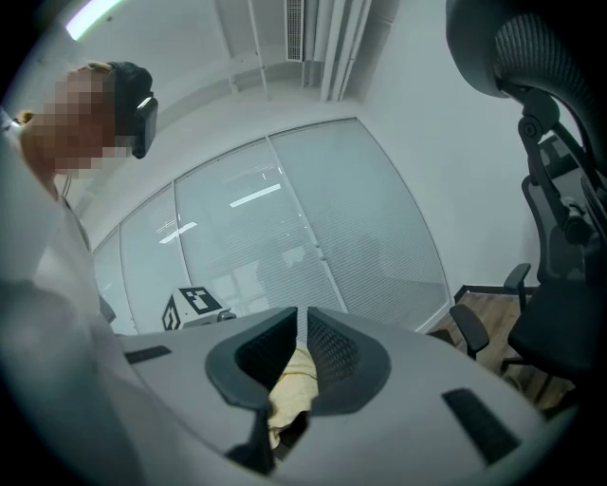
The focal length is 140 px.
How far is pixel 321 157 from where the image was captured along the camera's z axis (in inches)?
48.01

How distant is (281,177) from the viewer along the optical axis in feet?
3.862

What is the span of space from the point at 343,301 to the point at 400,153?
1514 mm

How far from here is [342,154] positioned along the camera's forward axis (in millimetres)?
1230

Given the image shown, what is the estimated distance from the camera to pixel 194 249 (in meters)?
1.063

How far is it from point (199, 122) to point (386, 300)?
286.0cm

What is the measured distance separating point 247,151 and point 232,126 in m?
0.477

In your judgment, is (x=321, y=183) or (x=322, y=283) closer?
(x=322, y=283)

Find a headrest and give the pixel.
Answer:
(531,47)

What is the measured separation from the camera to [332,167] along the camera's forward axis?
1.201m

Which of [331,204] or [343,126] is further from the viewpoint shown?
[343,126]

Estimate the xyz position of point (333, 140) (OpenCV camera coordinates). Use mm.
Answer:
(304, -1013, 1260)

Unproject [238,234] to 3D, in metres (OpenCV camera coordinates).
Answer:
(-0.518, -0.043, 1.089)

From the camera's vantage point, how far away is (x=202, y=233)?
3.568 ft

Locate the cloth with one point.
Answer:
[290, 389]

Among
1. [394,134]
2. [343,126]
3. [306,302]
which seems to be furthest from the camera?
[343,126]

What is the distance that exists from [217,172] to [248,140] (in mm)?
441

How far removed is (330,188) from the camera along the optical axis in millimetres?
1165

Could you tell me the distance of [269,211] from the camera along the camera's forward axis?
1.124m
